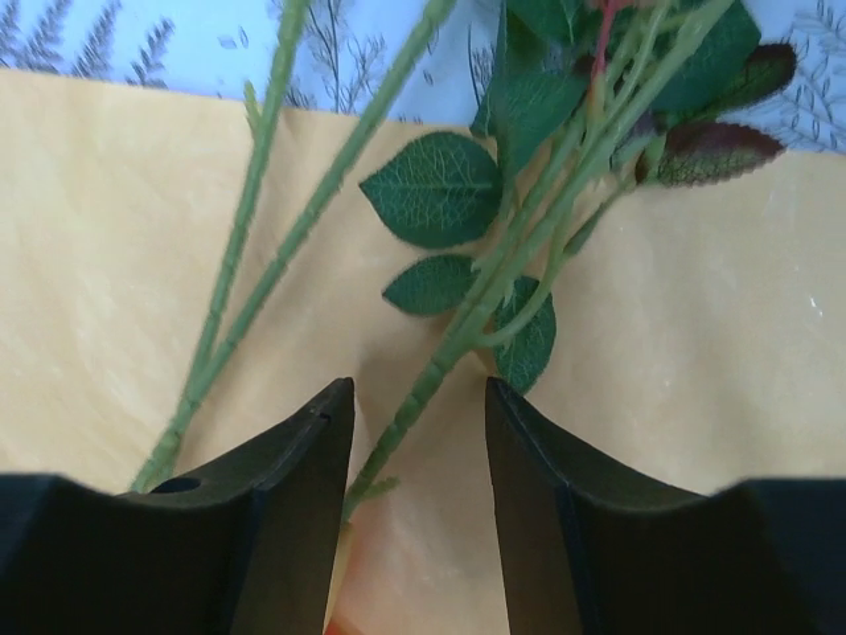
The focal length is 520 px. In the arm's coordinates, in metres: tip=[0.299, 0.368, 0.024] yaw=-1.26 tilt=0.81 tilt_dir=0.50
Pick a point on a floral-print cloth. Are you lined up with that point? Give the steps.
Floral-print cloth: pixel (198, 46)
Spot straight below the gripper: (419, 389)
Error right in the image ≈ -0.071 m
Error up in the image ≈ 0.104 m
Image right, in the arm's axes = (cos(yaw), sin(yaw)) = (cos(-1.26), sin(-1.26)) = (0.306, -0.952)
Image up, in the arm's axes = (-sin(yaw), cos(yaw)) = (0.952, 0.306)
Move = error right × image right + error up × image up = -0.071 × (0.306, -0.952) + 0.104 × (0.952, 0.306) = (0.077, 0.099) m
New position = tip + move = (0.299, 0.368) + (0.077, 0.099) = (0.376, 0.467) m
Distance to move = √(0.077² + 0.099²) = 0.125 m
Lined up (within 0.02 m)? 0.125 ≥ 0.02, so no
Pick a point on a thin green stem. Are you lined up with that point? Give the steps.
Thin green stem: pixel (309, 217)
Spot straight below the gripper: (419, 389)
Error right in the image ≈ -0.033 m
Error up in the image ≈ 0.050 m
Image right, in the arm's axes = (cos(yaw), sin(yaw)) = (cos(-1.26), sin(-1.26)) = (0.306, -0.952)
Image up, in the arm's axes = (-sin(yaw), cos(yaw)) = (0.952, 0.306)
Move = error right × image right + error up × image up = -0.033 × (0.306, -0.952) + 0.050 × (0.952, 0.306) = (0.038, 0.047) m
New position = tip + move = (0.299, 0.368) + (0.038, 0.047) = (0.337, 0.415) m
Distance to move = √(0.038² + 0.047²) = 0.060 m
Lined up (within 0.02 m)? 0.060 ≥ 0.02, so no
